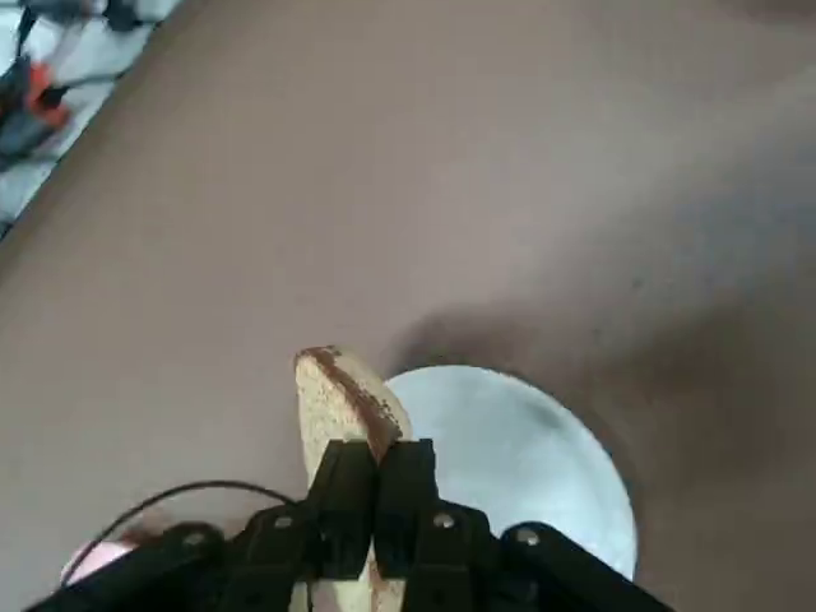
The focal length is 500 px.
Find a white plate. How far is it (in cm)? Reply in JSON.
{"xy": [517, 459], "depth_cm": 28.1}
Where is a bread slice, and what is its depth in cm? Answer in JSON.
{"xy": [344, 400], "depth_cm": 15.5}
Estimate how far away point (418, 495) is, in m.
0.116
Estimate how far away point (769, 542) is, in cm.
24.5
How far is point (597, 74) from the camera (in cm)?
24.5
